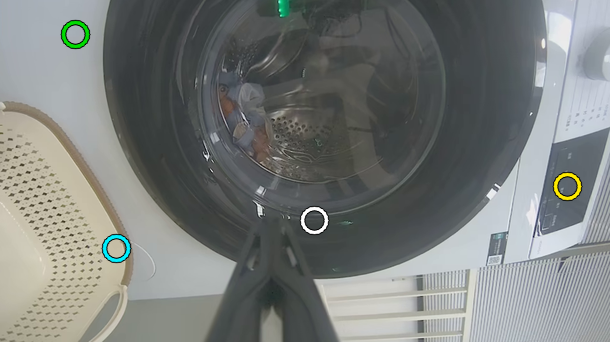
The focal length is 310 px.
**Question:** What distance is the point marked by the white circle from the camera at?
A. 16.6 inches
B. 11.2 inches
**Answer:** A. 16.6 inches

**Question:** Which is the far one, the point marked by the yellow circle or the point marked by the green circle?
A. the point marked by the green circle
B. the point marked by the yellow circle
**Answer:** B. the point marked by the yellow circle

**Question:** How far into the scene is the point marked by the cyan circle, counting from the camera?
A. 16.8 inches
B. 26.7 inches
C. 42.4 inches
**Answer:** A. 16.8 inches

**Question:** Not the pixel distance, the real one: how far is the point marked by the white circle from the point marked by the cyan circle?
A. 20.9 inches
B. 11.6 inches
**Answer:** B. 11.6 inches

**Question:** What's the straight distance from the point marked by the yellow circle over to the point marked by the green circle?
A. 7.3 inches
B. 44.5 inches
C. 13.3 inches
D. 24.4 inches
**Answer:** D. 24.4 inches

